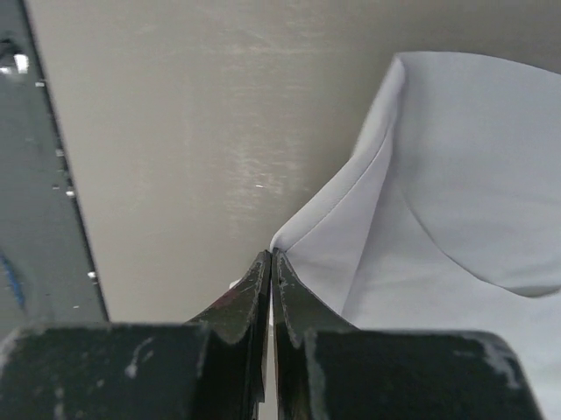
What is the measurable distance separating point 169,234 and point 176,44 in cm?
9.4

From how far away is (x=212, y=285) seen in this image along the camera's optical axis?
0.630 ft

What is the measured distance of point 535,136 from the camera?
128 mm

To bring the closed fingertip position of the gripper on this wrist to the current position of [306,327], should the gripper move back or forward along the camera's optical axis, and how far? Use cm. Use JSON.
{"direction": "back", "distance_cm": 7.6}

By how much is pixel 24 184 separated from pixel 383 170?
0.191m

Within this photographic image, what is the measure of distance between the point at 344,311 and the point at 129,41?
16.1cm

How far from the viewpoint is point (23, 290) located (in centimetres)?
22.4

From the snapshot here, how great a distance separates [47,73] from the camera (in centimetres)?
16.2

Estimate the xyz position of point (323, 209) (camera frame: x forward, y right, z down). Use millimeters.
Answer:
(146, 18, -1)

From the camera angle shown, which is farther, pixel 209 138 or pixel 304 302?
pixel 209 138

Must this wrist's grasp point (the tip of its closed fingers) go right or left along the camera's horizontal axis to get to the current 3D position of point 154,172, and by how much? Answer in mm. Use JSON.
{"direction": "left", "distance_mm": 59}

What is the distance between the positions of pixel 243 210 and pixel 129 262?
0.082m

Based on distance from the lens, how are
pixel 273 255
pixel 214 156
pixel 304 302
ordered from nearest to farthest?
pixel 304 302 < pixel 273 255 < pixel 214 156

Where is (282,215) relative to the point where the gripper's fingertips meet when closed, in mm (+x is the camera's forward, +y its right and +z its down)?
(16, 5, -19)

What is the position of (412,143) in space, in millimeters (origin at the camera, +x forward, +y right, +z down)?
(139, 54, -28)

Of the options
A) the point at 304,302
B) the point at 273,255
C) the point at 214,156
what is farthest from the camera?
the point at 214,156

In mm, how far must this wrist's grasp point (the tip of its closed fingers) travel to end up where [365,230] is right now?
43

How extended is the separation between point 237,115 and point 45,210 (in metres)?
0.130

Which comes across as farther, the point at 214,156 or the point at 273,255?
the point at 214,156

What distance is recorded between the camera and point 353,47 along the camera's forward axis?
130 mm

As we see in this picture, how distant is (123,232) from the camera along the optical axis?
0.191m

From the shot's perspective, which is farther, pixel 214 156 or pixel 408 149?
pixel 214 156

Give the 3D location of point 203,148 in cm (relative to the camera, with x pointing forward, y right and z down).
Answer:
(16.0, -3.6, -3.0)

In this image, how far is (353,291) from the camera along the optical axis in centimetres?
16.8

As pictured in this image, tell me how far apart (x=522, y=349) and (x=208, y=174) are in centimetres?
17.4

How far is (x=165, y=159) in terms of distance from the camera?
167 mm

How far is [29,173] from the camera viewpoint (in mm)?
186
